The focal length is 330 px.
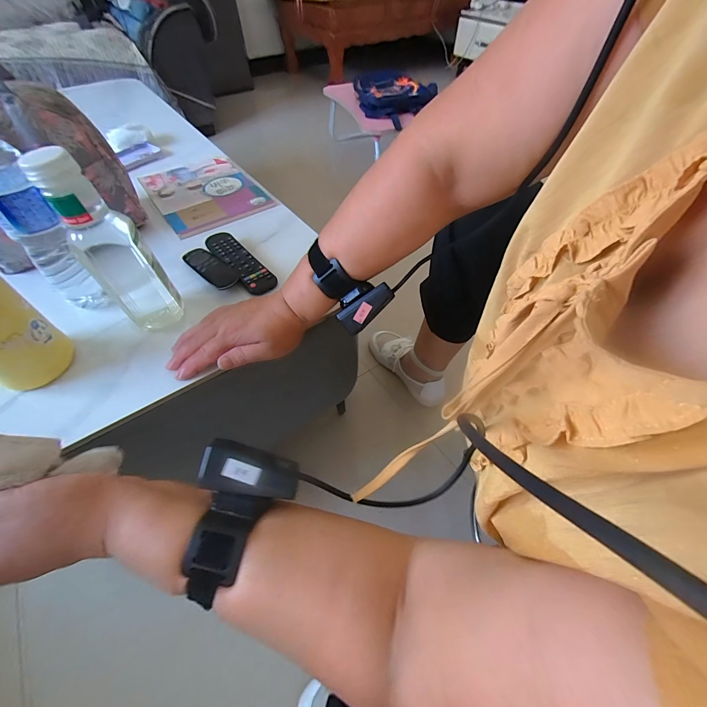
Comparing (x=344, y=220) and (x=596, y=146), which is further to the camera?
(x=344, y=220)

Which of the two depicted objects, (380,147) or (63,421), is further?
(380,147)

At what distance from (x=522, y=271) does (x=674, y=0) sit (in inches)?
5.41

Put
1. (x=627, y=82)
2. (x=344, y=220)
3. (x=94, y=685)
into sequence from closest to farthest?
(x=627, y=82) < (x=344, y=220) < (x=94, y=685)

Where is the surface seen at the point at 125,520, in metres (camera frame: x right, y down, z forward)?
(-0.152, 0.111, 0.221)

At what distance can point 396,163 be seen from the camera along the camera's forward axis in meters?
0.296

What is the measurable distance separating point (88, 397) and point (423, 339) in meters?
0.581

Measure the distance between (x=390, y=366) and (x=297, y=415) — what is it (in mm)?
287

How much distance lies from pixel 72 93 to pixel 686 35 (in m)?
1.671

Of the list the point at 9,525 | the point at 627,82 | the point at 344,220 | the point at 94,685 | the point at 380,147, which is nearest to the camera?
the point at 627,82

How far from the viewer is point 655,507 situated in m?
0.109

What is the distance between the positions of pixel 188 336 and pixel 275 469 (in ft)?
0.767

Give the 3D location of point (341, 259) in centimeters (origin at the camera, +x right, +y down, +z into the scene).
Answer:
(-1.3, -10.0, 35.5)

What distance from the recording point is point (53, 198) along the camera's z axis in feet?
1.014

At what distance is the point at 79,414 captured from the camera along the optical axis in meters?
0.365

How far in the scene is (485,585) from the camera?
16.4 centimetres

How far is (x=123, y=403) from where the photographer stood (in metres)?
0.374

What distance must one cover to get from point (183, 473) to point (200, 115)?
6.643ft

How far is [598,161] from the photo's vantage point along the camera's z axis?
185 millimetres

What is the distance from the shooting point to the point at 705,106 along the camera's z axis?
139mm

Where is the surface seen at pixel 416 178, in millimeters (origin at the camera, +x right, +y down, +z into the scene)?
(56, -154, 295)

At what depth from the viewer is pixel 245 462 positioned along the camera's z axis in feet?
0.797

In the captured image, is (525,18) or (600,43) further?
(525,18)
